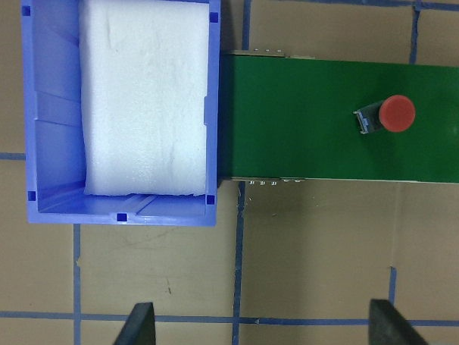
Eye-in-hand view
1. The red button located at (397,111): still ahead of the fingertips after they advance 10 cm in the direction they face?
yes
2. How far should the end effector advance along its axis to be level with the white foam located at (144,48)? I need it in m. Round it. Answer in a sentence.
Along the tool axis, the white foam located at (144,48) sits beyond the tool tip by 0.33 m.
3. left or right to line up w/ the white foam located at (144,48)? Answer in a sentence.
Horizontally, the white foam located at (144,48) is offset from the gripper to the left.
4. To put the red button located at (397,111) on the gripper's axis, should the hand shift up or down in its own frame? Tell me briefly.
Shift up.
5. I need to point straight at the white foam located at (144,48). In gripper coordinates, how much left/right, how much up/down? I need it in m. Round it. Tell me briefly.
Shift 0.13 m to the left and 0.20 m up.
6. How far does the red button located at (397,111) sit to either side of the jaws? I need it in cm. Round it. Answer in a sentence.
For the fingers to line up with the red button located at (397,111), the hand should shift 17 cm to the right.
